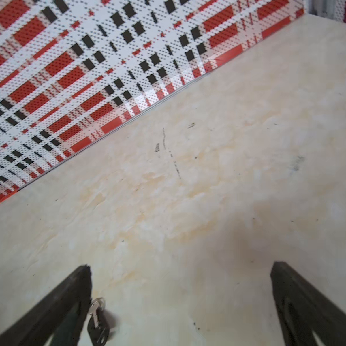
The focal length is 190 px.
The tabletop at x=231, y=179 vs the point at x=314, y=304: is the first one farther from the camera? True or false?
True.
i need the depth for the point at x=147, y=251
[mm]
252
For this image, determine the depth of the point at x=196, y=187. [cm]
27.1
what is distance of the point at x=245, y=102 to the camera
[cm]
32.0
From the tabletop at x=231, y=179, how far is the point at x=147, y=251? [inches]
5.4
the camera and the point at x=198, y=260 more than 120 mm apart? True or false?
True.
